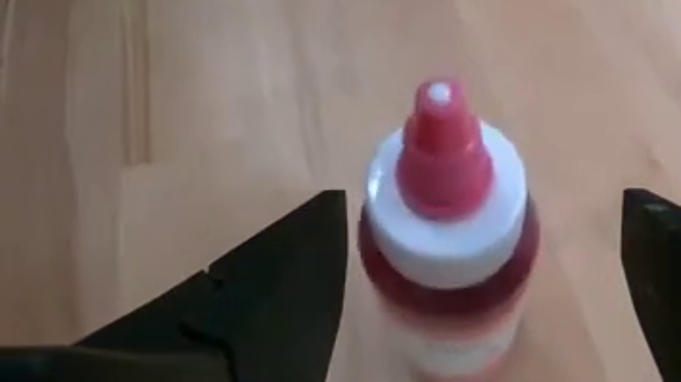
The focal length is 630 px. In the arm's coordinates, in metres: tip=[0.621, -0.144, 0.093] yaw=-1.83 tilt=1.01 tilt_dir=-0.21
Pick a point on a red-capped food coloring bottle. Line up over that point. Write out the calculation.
Red-capped food coloring bottle: at (449, 233)
Going straight down, the gripper lands at: (492, 212)
Error right in the image ≈ -0.006 m
Error up in the image ≈ -0.008 m
Image right, in the arm's axes = (cos(yaw), sin(yaw)) = (cos(-1.83), sin(-1.83)) = (-0.256, -0.967)
Image up, in the arm's axes = (-sin(yaw), cos(yaw)) = (0.967, -0.256)
Move = error right * image right + error up * image up = -0.006 * (-0.256, -0.967) + (-0.008) * (0.967, -0.256) = (-0.006, 0.008) m
Target = tip + move = (0.621, -0.144) + (-0.006, 0.008) = (0.615, -0.136) m
Distance to move = sqrt((-0.006)^2 + 0.008^2) = 0.010 m
Lined up before moving (within 0.02 m)? 0.010 < 0.02, so yes
